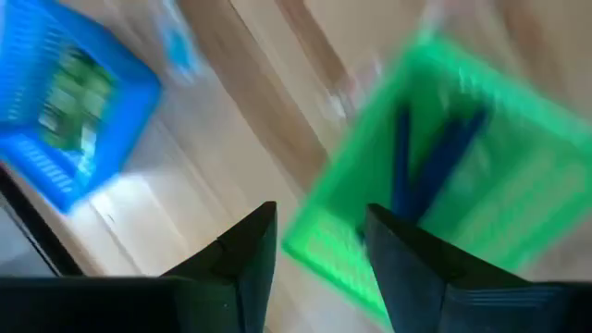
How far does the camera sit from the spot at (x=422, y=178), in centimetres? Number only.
20.8
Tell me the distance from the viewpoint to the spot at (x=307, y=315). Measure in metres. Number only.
0.283
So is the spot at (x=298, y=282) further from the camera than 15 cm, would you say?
Yes.
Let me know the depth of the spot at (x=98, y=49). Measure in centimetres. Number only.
21.4
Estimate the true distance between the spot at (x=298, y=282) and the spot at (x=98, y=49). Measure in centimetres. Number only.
24.7
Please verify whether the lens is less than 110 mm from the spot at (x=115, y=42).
No.
